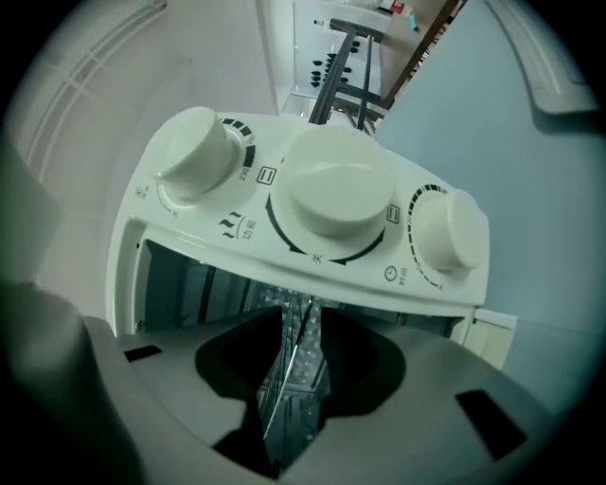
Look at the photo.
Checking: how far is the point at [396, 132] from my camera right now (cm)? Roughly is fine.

roughly 28 centimetres

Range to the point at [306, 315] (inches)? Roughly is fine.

roughly 11 inches

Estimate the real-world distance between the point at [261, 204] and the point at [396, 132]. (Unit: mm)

roughly 436 millimetres

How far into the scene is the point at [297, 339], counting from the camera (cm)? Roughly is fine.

roughly 28 centimetres

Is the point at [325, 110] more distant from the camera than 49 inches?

no

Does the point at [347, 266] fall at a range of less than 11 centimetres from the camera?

yes

